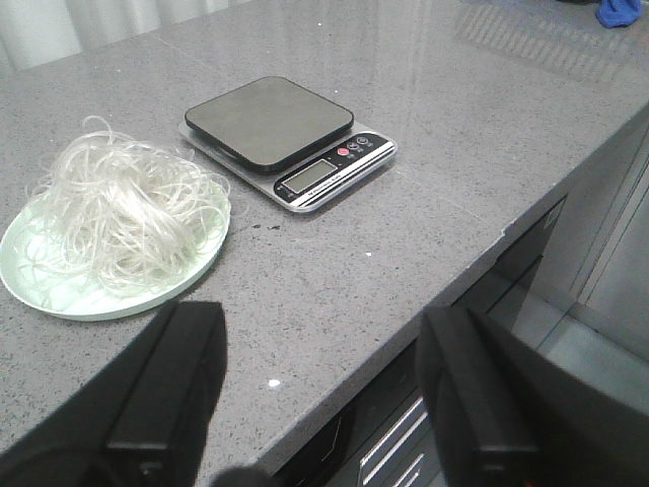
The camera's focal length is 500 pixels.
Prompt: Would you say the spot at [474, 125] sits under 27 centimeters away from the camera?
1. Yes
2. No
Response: 2.

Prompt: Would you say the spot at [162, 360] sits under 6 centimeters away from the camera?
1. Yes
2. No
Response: 2.

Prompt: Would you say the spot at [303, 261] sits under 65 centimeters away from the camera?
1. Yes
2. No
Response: 1.

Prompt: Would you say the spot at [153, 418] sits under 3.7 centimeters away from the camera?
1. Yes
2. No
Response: 2.

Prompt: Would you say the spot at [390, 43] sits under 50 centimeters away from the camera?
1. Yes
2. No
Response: 2.

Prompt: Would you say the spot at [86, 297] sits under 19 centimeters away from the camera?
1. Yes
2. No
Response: 2.

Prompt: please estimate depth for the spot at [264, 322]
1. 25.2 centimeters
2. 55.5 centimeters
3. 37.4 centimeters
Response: 3.

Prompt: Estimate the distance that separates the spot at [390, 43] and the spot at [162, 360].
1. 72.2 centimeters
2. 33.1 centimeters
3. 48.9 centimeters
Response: 1.

